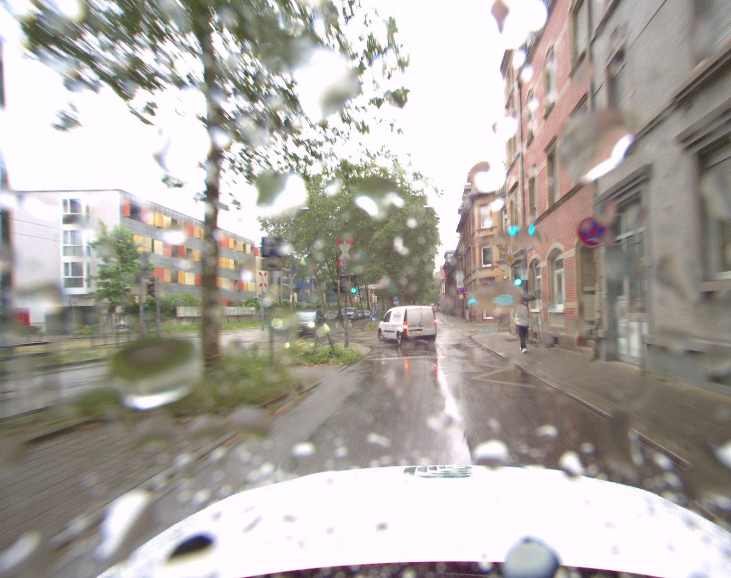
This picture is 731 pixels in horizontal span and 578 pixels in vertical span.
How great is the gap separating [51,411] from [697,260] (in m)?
9.40

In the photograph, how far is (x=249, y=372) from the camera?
312 inches

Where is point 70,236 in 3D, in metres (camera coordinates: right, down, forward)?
(-25.17, -4.40, 41.73)

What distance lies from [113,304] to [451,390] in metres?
38.4

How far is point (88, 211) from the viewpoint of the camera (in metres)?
42.0

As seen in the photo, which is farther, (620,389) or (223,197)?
(223,197)

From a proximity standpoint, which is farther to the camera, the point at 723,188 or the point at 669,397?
the point at 723,188

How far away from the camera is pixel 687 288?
6.03 meters

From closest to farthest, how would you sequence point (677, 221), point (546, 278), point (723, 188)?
1. point (723, 188)
2. point (677, 221)
3. point (546, 278)

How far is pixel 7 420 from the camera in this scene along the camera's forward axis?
5.46m

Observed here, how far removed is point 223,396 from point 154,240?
44344mm

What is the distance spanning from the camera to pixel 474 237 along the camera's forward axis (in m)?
37.8

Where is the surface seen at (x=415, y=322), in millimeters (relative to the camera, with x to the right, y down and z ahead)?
(2393, 1520, 18775)

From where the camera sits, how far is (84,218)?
4168 cm

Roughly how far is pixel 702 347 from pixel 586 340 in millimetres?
5709

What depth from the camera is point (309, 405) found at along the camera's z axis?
706cm

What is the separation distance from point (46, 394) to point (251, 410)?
2.41m

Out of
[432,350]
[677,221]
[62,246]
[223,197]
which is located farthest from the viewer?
[62,246]

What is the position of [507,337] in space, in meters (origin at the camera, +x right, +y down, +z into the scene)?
(6.89, 2.29, 19.16)

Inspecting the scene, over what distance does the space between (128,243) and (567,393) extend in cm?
3825

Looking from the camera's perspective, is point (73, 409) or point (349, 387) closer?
point (73, 409)

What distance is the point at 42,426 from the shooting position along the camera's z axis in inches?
215

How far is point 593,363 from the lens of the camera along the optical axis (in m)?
9.10
